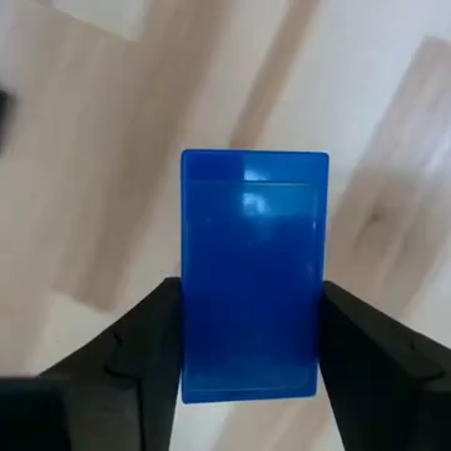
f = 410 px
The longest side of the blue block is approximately 5.9cm.
